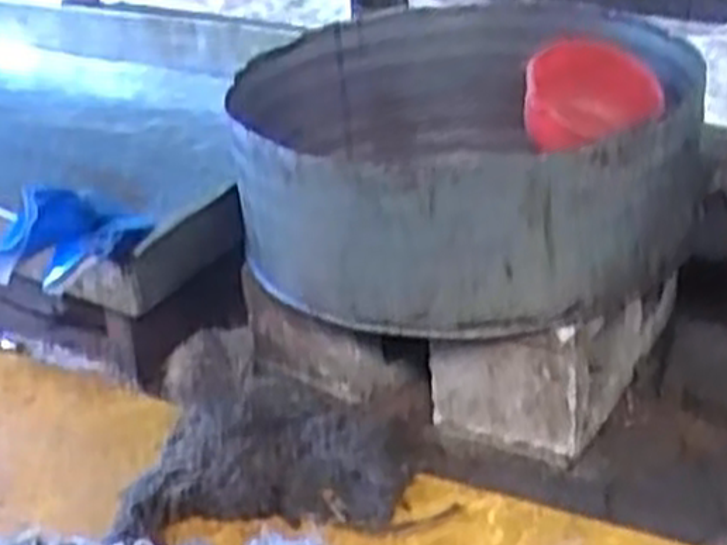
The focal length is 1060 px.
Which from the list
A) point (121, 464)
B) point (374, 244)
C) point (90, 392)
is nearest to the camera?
point (374, 244)

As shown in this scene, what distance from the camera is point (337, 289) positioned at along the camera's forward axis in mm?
1188

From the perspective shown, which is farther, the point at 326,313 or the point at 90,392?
the point at 90,392

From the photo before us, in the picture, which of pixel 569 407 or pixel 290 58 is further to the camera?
pixel 290 58

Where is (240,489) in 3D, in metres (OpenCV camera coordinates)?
(-0.131, 0.231, 1.128)

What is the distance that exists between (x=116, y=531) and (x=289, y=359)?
0.312m

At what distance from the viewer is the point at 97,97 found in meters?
2.079

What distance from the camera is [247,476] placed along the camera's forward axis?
1.176 metres

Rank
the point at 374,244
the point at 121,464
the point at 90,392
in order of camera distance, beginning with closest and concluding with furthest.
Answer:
the point at 374,244 < the point at 121,464 < the point at 90,392

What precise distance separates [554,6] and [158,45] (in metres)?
0.826

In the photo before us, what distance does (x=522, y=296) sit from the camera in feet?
3.572

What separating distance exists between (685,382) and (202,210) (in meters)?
0.621

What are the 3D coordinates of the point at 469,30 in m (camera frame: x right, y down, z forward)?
(0.146, -0.332, 1.461)

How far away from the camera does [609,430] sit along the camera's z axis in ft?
3.962

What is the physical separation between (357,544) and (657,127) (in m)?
0.525

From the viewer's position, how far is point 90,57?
7.542ft

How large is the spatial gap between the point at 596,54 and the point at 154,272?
62.0cm

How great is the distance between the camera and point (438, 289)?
1090 mm

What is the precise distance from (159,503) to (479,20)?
772 mm

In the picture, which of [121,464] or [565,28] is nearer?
[121,464]

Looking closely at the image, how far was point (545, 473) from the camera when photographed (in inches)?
45.58

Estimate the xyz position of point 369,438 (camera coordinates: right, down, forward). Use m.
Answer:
(0.007, 0.188, 1.191)

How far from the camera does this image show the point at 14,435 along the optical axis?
1.389 meters
